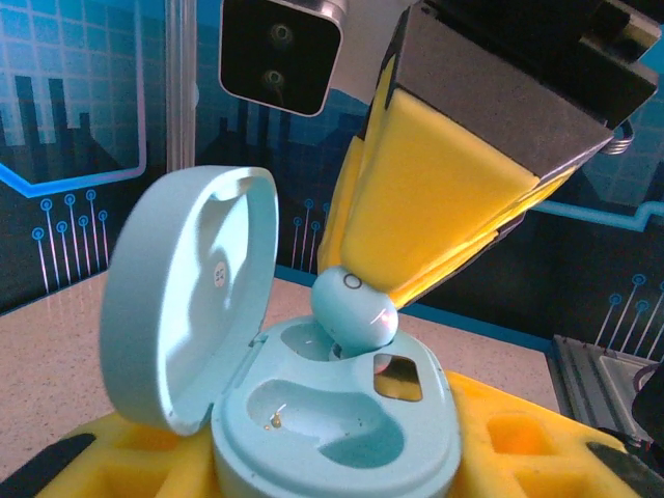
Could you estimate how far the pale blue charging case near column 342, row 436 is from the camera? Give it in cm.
7.4 cm from the camera.
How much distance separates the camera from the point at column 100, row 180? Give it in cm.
Approximately 64.9 cm.
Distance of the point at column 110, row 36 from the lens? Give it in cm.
Roughly 60.6 cm.
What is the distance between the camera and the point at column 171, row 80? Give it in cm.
Estimated at 72.4 cm.
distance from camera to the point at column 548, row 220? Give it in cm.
61.4 cm from the camera.
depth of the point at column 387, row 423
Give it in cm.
I'd estimate 7.2 cm.
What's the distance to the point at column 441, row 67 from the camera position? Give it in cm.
The depth is 8.8 cm.
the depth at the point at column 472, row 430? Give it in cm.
Around 7.2 cm.
